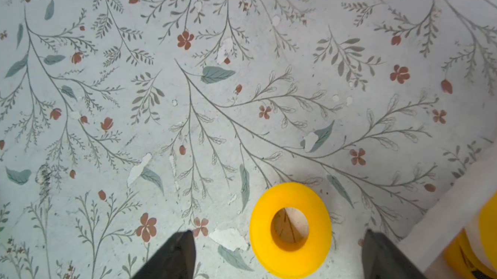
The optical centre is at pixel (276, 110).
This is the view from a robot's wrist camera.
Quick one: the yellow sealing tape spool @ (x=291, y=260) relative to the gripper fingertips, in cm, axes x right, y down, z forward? (1.0, 4.8, 7.6)
